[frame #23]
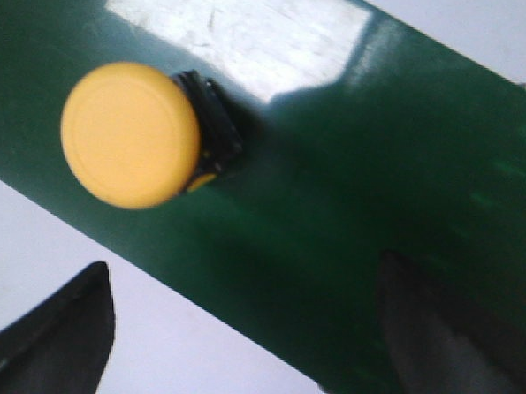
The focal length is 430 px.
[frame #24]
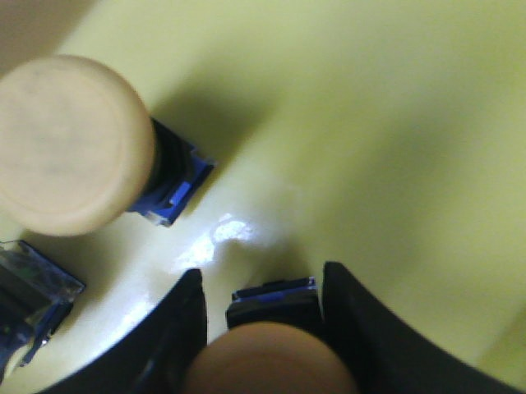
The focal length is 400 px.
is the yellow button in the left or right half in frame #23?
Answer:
left
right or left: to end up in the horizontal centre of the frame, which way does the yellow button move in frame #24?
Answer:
right
